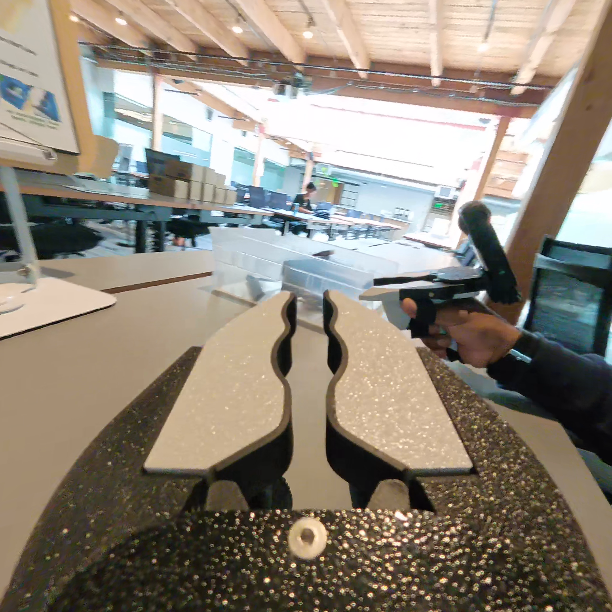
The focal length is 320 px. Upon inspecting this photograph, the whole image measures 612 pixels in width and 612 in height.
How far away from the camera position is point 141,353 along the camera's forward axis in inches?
12.61

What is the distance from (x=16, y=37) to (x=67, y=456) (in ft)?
1.504

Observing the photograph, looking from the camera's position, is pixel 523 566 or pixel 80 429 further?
pixel 80 429

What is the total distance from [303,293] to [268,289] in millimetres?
61

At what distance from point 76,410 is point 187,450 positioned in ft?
0.732

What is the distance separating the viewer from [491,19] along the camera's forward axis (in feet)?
13.181

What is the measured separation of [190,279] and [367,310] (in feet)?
1.736

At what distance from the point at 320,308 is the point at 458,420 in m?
0.405

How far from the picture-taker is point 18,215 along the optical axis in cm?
39.3

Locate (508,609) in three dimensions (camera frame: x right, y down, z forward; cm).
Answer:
(2.7, 4.0, 3.9)

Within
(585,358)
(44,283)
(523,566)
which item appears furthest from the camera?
(44,283)

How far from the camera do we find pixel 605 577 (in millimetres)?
183

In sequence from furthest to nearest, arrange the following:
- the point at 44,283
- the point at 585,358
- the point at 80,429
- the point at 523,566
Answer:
1. the point at 44,283
2. the point at 585,358
3. the point at 80,429
4. the point at 523,566

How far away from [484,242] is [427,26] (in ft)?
18.616

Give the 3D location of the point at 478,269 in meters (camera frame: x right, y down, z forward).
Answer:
(0.217, -0.045, 0.397)

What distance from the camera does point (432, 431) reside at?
0.068 metres

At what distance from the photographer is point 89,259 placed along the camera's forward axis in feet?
1.893

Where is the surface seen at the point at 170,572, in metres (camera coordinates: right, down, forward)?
(-0.019, 0.038, 0.044)

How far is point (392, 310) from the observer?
0.403m

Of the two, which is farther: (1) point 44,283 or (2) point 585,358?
(1) point 44,283

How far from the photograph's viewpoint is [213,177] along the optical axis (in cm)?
285.7

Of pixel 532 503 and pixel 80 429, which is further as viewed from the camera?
pixel 80 429

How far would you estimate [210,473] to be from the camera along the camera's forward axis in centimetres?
6.1
